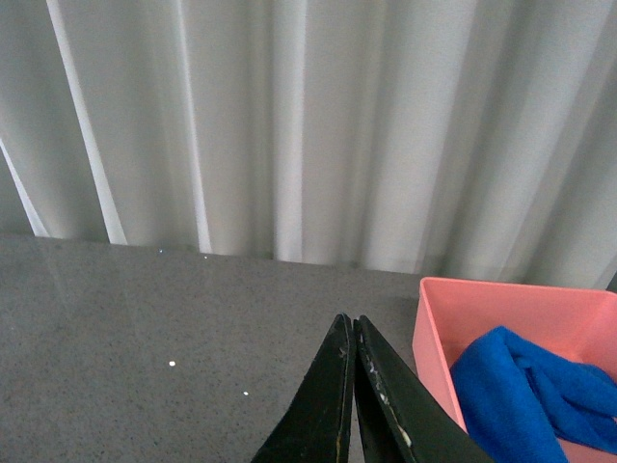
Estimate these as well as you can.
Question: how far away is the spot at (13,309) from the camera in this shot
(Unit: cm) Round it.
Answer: Roughly 54 centimeters

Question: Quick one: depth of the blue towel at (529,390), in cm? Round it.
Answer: Roughly 35 centimeters

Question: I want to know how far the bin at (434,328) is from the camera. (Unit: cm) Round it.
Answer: Roughly 41 centimeters

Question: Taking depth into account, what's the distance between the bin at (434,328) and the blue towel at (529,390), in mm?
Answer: Roughly 100 millimeters

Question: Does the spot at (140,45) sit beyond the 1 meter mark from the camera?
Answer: No

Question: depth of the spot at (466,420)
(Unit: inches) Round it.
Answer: Roughly 16 inches

